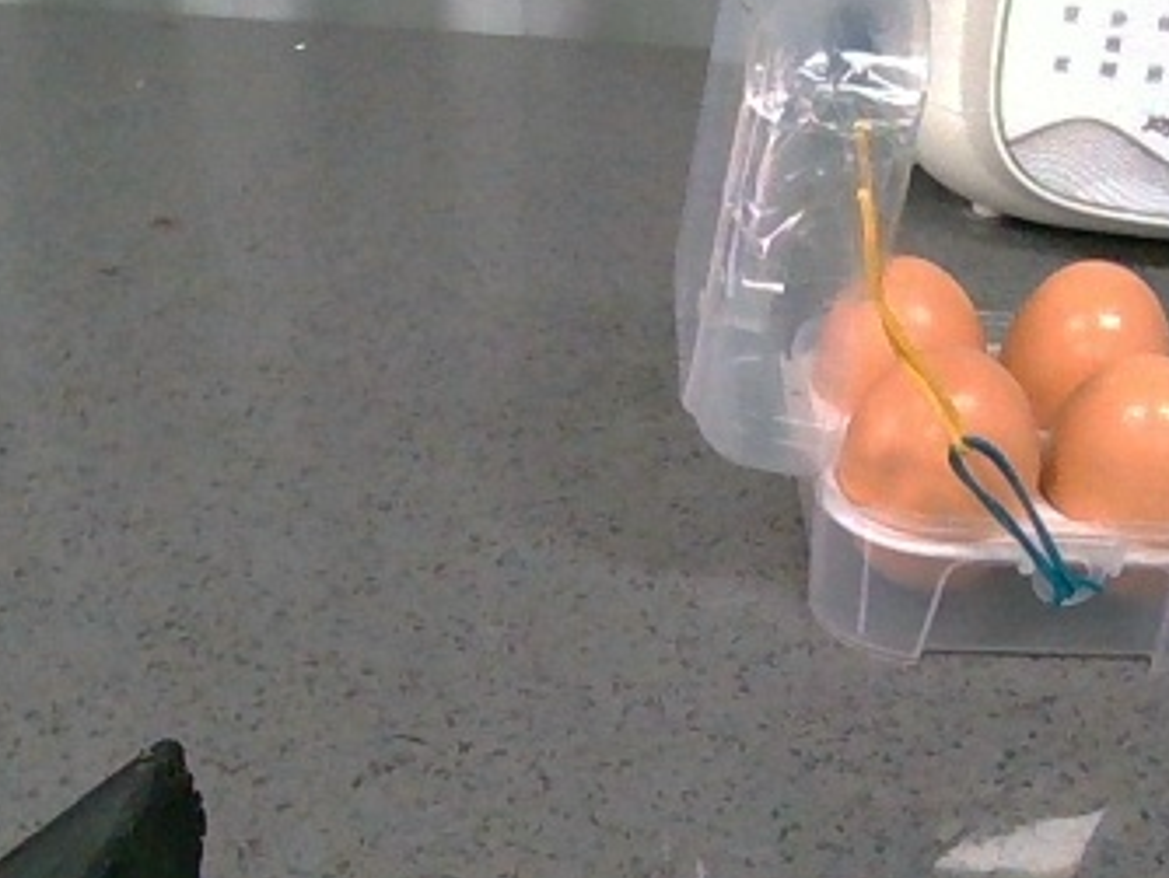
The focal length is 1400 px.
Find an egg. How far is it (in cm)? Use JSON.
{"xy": [1146, 445], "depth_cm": 28.6}
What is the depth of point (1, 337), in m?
0.414
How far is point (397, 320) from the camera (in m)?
0.438
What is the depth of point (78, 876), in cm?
8.2
